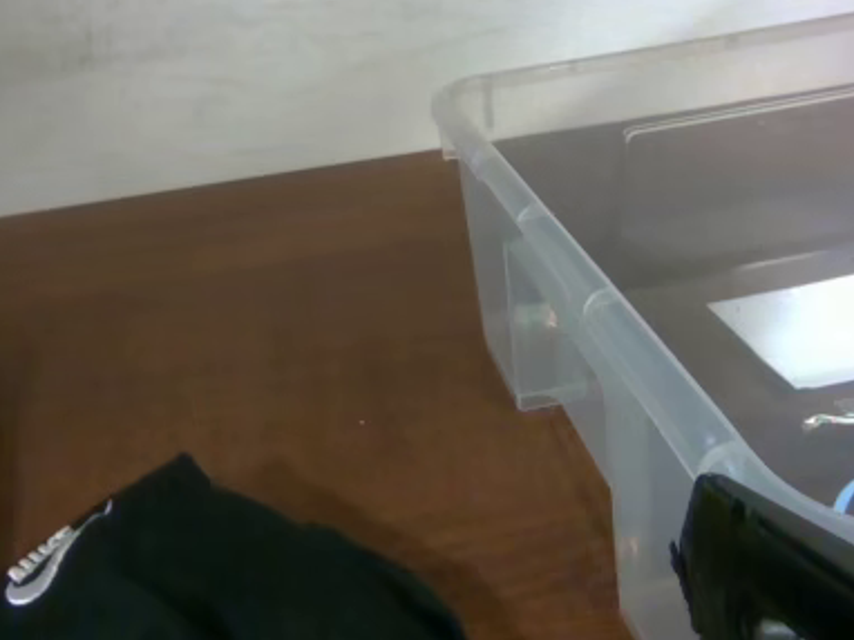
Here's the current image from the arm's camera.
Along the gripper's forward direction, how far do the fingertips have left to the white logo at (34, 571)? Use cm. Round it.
9 centimeters
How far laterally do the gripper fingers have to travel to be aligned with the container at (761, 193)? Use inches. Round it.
right 9 inches
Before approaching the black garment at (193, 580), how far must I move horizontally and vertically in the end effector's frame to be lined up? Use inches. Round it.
left 2 inches; down 5 inches
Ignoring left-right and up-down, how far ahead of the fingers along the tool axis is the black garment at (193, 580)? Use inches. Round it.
4 inches
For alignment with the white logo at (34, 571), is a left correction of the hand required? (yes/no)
yes
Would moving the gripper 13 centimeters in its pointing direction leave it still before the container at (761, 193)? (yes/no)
yes
